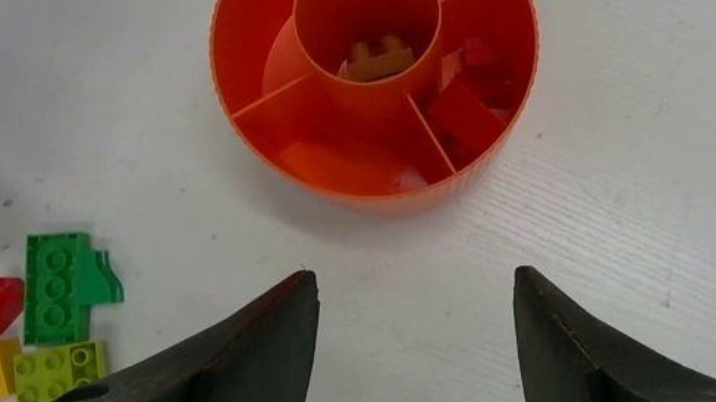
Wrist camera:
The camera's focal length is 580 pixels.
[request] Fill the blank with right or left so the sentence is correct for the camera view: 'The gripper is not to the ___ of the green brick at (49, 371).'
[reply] left
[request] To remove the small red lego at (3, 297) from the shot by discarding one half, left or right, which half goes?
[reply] left
